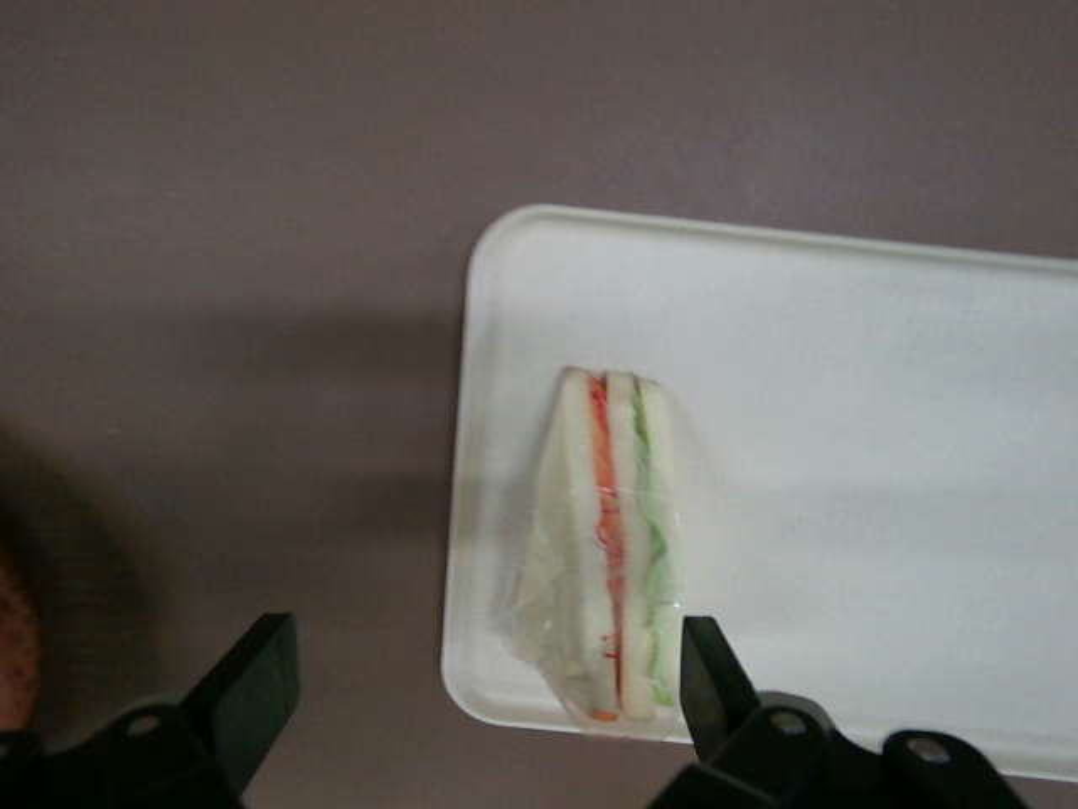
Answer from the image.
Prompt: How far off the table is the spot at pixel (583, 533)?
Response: 5.1 cm

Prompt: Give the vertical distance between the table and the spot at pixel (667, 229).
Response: 0.0 cm

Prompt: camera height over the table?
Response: 31.0 cm

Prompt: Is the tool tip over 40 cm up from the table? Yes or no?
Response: no

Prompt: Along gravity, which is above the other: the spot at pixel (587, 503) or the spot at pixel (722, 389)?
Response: the spot at pixel (587, 503)

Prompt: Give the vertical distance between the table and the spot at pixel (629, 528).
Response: 5.0 cm

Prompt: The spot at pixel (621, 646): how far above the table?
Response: 8.5 cm

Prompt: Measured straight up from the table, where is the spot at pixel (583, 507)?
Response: 4.3 cm

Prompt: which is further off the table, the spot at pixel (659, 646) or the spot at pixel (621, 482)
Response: the spot at pixel (659, 646)

